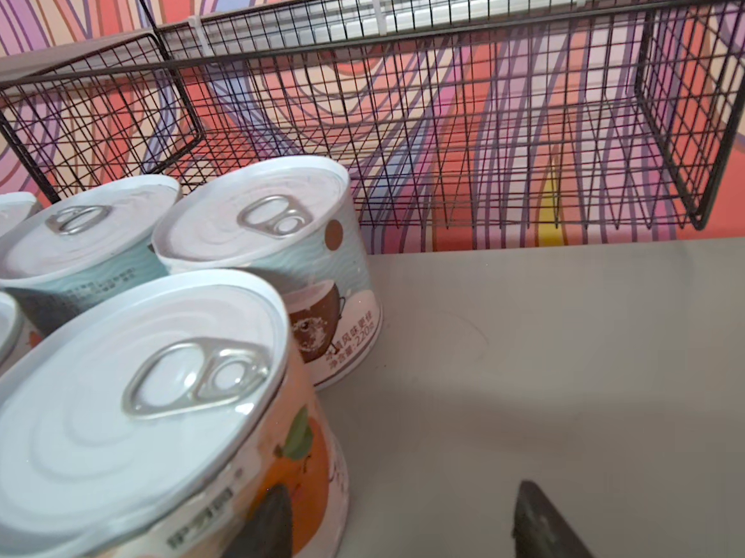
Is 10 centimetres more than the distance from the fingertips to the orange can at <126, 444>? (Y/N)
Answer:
Y.
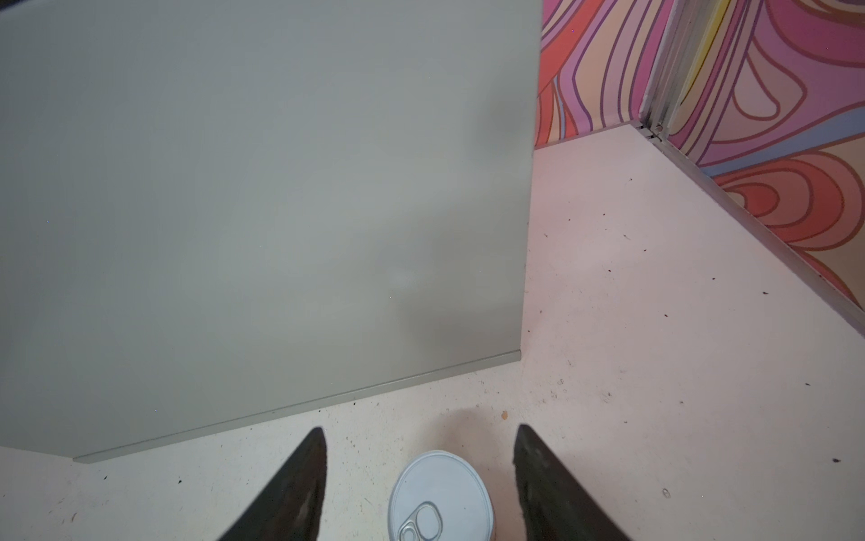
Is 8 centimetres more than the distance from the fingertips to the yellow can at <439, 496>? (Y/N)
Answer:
N.
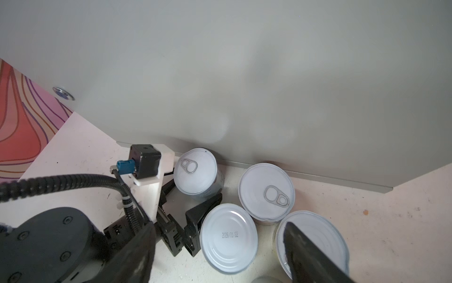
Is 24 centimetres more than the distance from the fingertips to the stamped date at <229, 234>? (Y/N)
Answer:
Y.
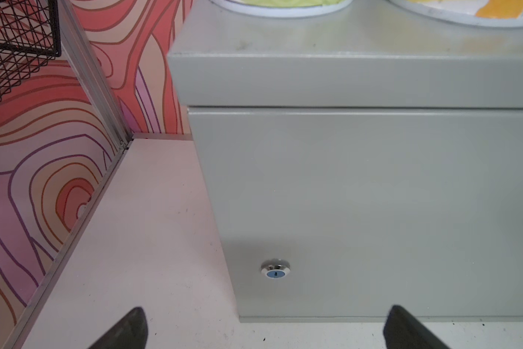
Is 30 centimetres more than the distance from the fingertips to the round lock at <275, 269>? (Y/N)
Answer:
Y.
